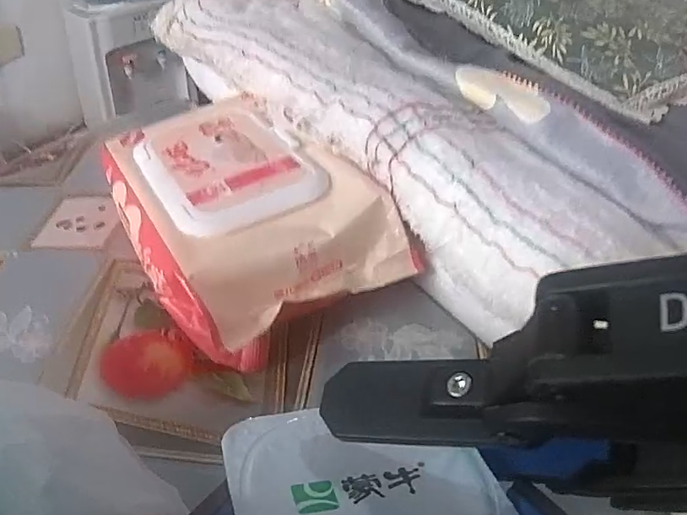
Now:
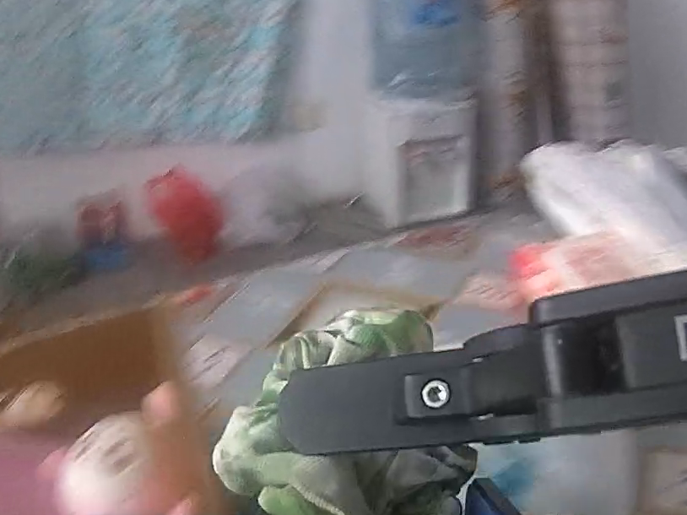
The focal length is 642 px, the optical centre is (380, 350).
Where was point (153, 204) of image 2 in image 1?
out of view
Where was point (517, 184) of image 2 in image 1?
hidden
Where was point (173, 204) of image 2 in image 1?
out of view
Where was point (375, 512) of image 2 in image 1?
moved
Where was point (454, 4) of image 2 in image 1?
out of view
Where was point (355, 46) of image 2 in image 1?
out of view
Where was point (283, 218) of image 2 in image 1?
out of view
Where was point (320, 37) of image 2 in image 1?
out of view
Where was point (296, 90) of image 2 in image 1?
out of view
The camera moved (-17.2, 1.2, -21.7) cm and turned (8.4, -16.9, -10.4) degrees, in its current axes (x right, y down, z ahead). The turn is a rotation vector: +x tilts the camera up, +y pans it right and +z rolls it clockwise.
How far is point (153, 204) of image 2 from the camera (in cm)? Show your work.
In image 1: out of view, so can't triangulate
Estimated depth ≈ 170.3 cm
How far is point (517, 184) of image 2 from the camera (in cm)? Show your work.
In image 1: hidden, so can't triangulate
Estimated depth ≈ 190.4 cm
